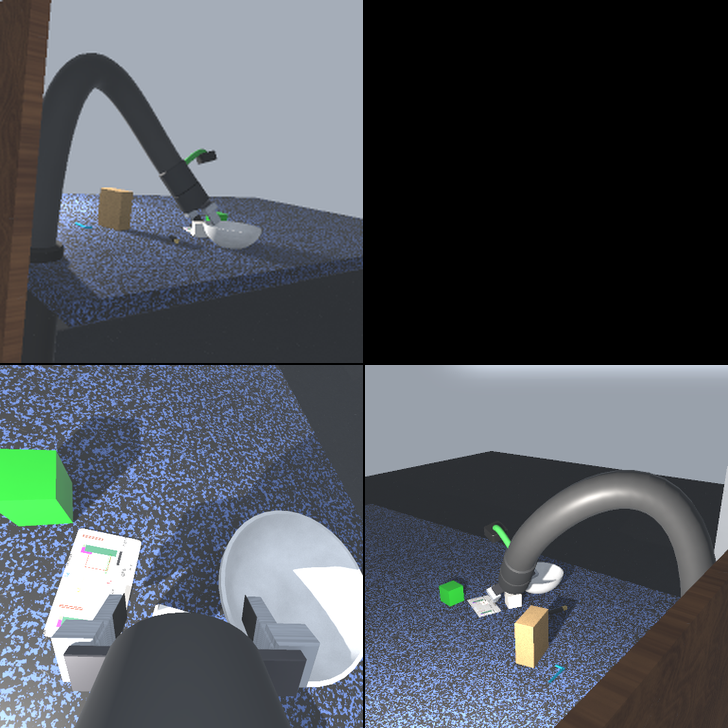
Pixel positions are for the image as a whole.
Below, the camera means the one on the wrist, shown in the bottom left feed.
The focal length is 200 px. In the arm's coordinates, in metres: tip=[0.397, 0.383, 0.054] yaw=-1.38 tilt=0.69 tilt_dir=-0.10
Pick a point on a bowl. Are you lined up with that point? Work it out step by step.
Bowl: pixel (298, 585)
Going straight down, the gripper lands at: (175, 607)
Error right in the picture ≈ 0.121 m
Error up in the picture ≈ 0.022 m
Picture right, in the arm's axes = (cos(yaw), sin(yaw)) = (cos(-1.38), sin(-1.38)) = (0.190, -0.982)
Picture up, in the arm's axes = (-sin(yaw), cos(yaw)) = (0.982, 0.190)
Move = error right · picture right + error up · picture up = 0.121 · (0.190, -0.982) + 0.022 · (0.982, 0.190) = (0.045, -0.115) m
New position = tip + move = (0.397, 0.383) + (0.045, -0.115) = (0.442, 0.268) m
Distance to move = √(0.045² + (-0.115)²) = 0.123 m
Lined up (within 0.02 m)? 0.123 ≥ 0.02, so no
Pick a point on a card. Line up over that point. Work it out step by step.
Card: pixel (93, 576)
Going straight down, the gripper lands at: (175, 607)
Error right in the picture ≈ -0.069 m
Error up in the picture ≈ 0.022 m
Picture right, in the arm's axes = (cos(yaw), sin(yaw)) = (cos(-1.38), sin(-1.38)) = (0.190, -0.982)
Picture up, in the arm's axes = (-sin(yaw), cos(yaw)) = (0.982, 0.190)
Move = error right · picture right + error up · picture up = -0.069 · (0.190, -0.982) + 0.022 · (0.982, 0.190) = (0.008, 0.072) m
New position = tip + move = (0.397, 0.383) + (0.008, 0.072) = (0.405, 0.455) m
Distance to move = √(0.008² + 0.072²) = 0.072 m
Lined up before moving (within 0.02 m)? 0.072 ≥ 0.02, so no
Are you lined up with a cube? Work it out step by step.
Cube: pixel (34, 487)
Going straight down, the gripper lands at: (175, 607)
Error right in the picture ≈ -0.106 m
Error up in the picture ≈ 0.074 m
Picture right, in the arm's axes = (cos(yaw), sin(yaw)) = (cos(-1.38), sin(-1.38)) = (0.190, -0.982)
Picture up, in the arm's axes = (-sin(yaw), cos(yaw)) = (0.982, 0.190)
Move = error right · picture right + error up · picture up = -0.106 · (0.190, -0.982) + 0.074 · (0.982, 0.190) = (0.053, 0.118) m
New position = tip + move = (0.397, 0.383) + (0.053, 0.118) = (0.450, 0.501) m
Distance to move = √(0.053² + 0.118²) = 0.129 m
Lined up (within 0.02 m)? 0.129 ≥ 0.02, so no
